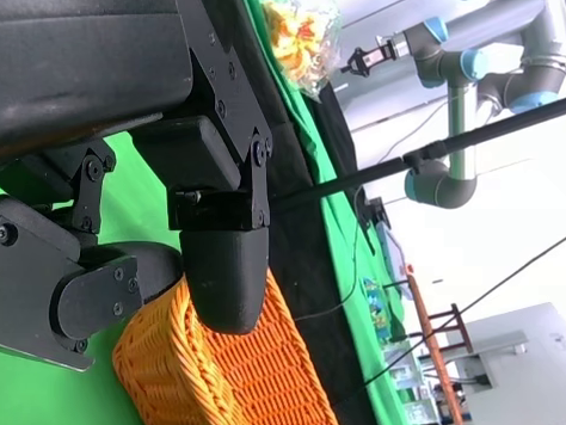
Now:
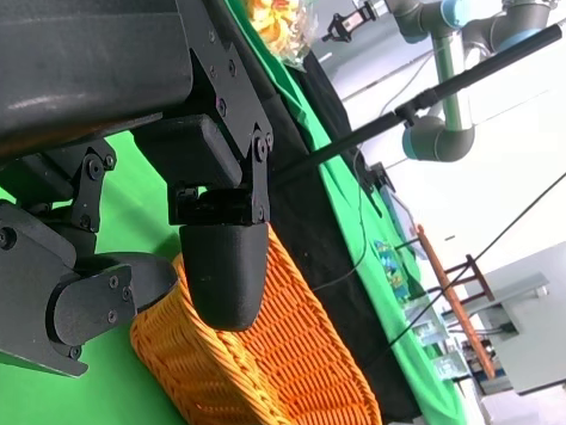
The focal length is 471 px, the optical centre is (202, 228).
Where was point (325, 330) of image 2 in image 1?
[305, 370]
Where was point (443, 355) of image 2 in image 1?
[416, 400]
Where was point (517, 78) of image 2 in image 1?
[525, 135]
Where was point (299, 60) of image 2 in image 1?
[315, 90]
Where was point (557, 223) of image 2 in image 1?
[543, 282]
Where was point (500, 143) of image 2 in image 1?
[500, 196]
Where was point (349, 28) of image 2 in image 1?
[368, 63]
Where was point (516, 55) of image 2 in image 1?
[528, 120]
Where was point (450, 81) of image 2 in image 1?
[461, 136]
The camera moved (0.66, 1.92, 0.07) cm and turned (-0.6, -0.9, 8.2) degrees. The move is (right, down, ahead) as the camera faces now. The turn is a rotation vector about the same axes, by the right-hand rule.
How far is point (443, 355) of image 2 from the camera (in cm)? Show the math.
Same point in image 1: (416, 400)
Lens distortion: small
Without the rotation = (416, 400) rotated by (0.6, 0.9, -8.2) degrees = (446, 363)
Disparity in y = 363 - 355 = 8 px, too small to triangulate
Depth by eye ≈ 98.9 cm
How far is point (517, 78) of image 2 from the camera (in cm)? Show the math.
Same point in image 1: (525, 135)
Lens distortion: too large to triangulate
Depth by eye ≈ 172.0 cm
